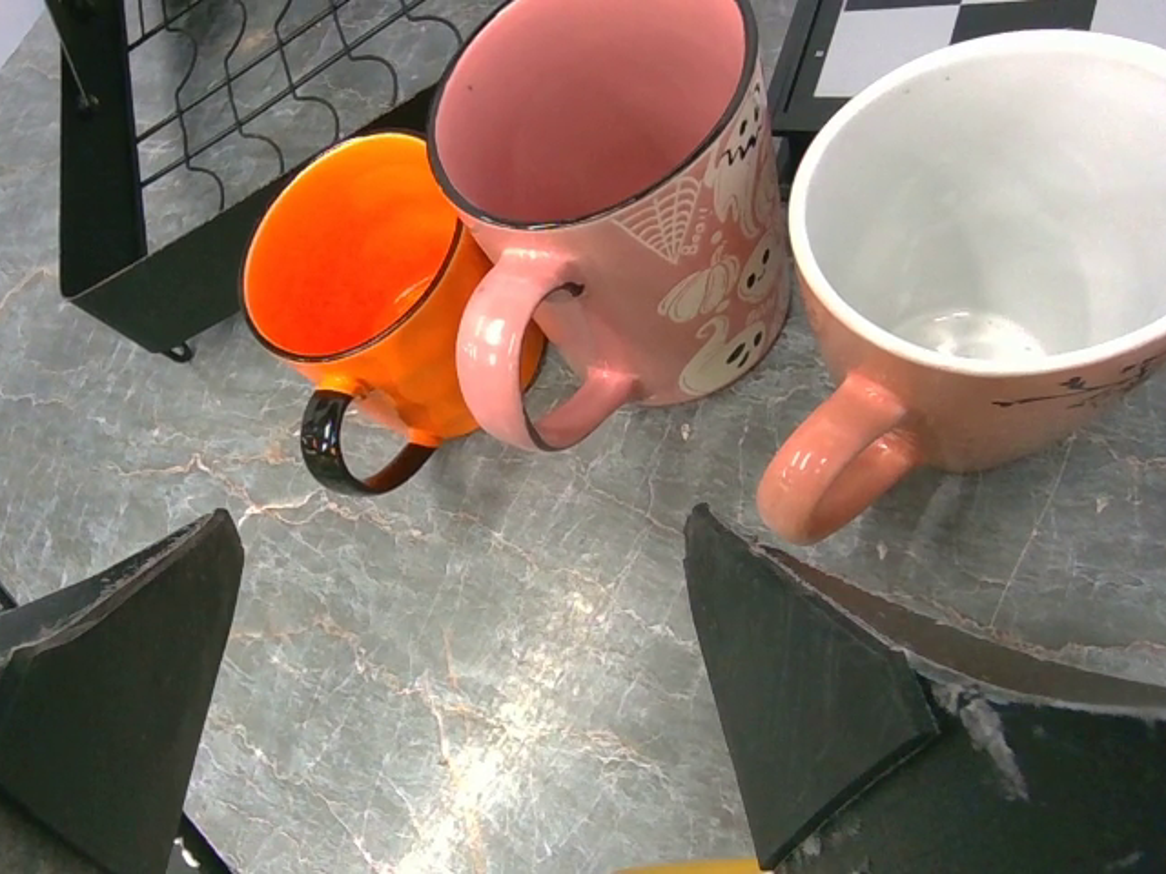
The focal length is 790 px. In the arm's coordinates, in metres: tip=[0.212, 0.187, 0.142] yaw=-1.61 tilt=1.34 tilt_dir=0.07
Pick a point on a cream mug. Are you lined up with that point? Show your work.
Cream mug: pixel (1015, 201)
Going straight down, the gripper lands at: (628, 642)
Gap right in the image ≈ 0.124 m
Gap up in the image ≈ 0.093 m
Image right, in the arm's axes = (cos(yaw), sin(yaw)) = (cos(-1.61), sin(-1.61)) = (-0.039, -0.999)
Image up, in the arm's axes = (-sin(yaw), cos(yaw)) = (0.999, -0.039)
Move = gap right × image right + gap up × image up = 0.124 × (-0.039, -0.999) + 0.093 × (0.999, -0.039) = (0.088, -0.128) m
Target = tip + move = (0.212, 0.187) + (0.088, -0.128) = (0.300, 0.059) m
Length of the move = √(0.088² + (-0.128)²) = 0.155 m
Lined up (within 0.02 m)? 0.155 ≥ 0.02, so no
